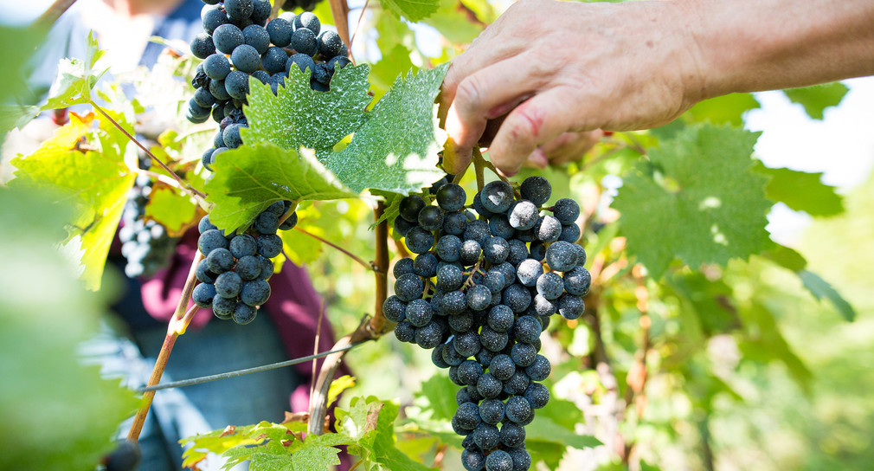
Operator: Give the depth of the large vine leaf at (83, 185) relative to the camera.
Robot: 53.0 cm
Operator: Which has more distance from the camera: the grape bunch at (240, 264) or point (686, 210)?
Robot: point (686, 210)
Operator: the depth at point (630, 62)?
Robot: 44.9 cm
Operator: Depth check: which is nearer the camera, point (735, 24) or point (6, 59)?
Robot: point (6, 59)
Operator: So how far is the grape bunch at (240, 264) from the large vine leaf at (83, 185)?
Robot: 22.4 cm
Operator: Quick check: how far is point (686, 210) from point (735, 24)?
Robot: 35.0 cm
